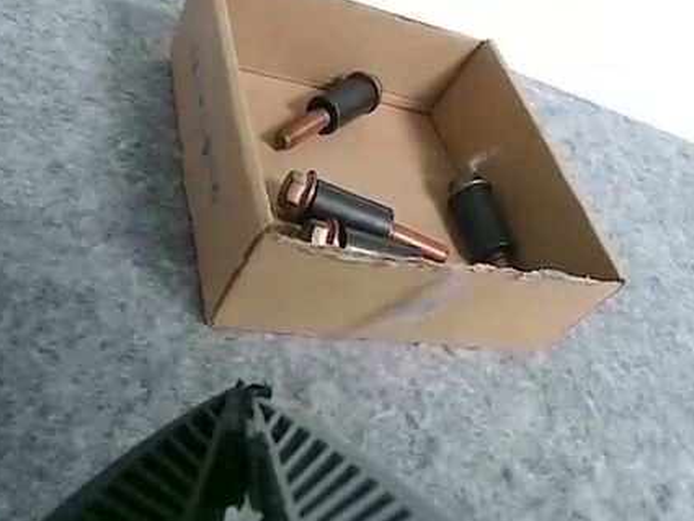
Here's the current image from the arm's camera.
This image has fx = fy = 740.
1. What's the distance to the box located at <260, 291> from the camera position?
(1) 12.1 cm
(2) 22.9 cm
2
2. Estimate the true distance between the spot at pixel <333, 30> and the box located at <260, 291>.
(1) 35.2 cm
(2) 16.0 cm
2
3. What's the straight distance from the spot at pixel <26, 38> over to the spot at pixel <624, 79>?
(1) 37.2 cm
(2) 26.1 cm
1
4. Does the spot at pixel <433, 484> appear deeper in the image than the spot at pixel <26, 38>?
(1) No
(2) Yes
1
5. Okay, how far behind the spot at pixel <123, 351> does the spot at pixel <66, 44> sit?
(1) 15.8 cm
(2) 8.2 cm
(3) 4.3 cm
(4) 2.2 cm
2
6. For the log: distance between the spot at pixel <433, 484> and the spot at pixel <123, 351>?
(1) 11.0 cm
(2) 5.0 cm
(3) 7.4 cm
1
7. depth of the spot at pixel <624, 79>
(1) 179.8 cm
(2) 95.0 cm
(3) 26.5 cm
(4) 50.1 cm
4
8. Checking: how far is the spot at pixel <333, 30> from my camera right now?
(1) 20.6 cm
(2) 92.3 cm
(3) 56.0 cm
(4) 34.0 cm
4
